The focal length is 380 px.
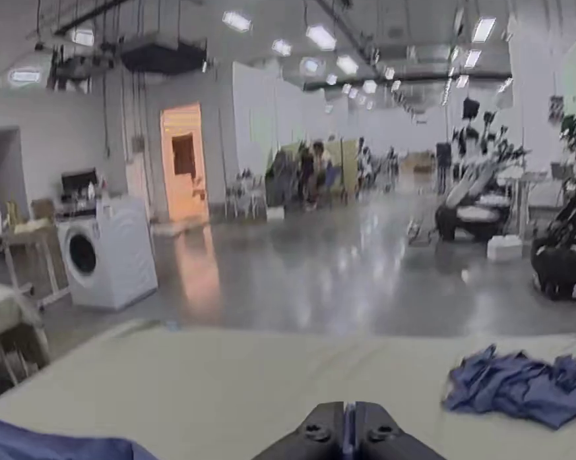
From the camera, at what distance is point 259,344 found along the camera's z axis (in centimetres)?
110.3

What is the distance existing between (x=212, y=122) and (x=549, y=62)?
20.971 feet

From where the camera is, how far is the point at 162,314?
2.737 metres

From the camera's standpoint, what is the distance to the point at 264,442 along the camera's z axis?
0.664m

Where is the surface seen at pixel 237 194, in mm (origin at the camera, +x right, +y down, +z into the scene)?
(-968, -677, 7183)

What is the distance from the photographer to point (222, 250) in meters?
4.661

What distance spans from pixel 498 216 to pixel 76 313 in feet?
13.844

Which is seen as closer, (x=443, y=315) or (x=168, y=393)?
(x=168, y=393)

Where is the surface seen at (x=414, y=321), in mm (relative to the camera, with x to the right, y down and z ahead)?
(773, 567, 2170)

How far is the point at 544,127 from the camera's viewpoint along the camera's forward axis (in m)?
4.838

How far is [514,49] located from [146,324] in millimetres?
6456

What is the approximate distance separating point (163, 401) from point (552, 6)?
702.5 cm

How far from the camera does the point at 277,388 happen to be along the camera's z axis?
2.793 ft

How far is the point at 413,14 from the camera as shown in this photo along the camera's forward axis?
730.5 cm

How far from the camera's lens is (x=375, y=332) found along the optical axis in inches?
83.04

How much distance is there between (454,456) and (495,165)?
3.658 metres

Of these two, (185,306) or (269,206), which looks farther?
(269,206)

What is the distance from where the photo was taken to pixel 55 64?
6240 millimetres

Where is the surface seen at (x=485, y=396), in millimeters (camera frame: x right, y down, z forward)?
(405, 348, 655)

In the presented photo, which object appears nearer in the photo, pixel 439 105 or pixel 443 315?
pixel 443 315

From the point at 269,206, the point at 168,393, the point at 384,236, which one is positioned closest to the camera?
the point at 168,393

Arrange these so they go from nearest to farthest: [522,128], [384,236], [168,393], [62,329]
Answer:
[168,393] < [62,329] < [384,236] < [522,128]

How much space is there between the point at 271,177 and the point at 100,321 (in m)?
5.076
